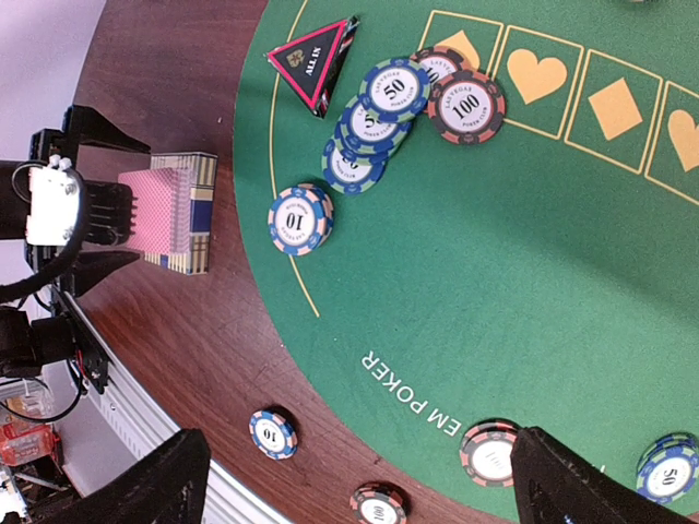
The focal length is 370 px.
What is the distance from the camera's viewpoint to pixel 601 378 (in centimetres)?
15.5

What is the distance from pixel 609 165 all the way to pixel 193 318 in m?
0.308

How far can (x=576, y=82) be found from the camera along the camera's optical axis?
149 millimetres

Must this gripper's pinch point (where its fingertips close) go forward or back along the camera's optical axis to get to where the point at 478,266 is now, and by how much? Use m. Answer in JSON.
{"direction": "forward", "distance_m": 0.090}

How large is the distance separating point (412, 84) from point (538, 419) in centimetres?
19.3

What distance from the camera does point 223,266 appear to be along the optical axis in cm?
26.5

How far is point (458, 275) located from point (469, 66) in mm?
112

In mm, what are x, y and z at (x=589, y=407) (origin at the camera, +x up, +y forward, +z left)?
(-78, 158, -124)

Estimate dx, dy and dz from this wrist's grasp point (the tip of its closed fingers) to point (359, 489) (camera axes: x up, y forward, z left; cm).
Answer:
(-10.3, 12.9, -0.2)

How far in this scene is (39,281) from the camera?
14.2cm

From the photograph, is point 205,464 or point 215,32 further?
point 215,32

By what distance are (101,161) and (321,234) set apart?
0.331 m

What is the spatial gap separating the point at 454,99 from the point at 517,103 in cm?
3.2

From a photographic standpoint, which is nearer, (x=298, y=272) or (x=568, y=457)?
(x=568, y=457)

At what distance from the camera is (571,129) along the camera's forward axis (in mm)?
154

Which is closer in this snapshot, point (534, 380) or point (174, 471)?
point (174, 471)

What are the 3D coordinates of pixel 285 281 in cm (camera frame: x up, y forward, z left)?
(-1.4, 23.7, 4.5)

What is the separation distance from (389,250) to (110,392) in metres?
0.412

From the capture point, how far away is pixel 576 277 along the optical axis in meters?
0.160

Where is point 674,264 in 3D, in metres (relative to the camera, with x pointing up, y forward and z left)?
(-0.003, 0.135, -0.157)

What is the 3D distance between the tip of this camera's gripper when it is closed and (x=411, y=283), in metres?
0.118

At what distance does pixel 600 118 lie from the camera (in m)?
0.146

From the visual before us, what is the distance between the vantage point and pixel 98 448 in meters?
0.441

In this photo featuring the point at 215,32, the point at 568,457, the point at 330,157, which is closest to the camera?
the point at 568,457

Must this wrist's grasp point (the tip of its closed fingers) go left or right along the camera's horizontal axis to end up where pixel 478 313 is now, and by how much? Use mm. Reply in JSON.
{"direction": "right", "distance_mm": 62}

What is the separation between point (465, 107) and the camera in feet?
0.565

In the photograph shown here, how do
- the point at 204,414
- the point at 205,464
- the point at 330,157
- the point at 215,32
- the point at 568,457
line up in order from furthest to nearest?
1. the point at 204,414
2. the point at 215,32
3. the point at 330,157
4. the point at 205,464
5. the point at 568,457
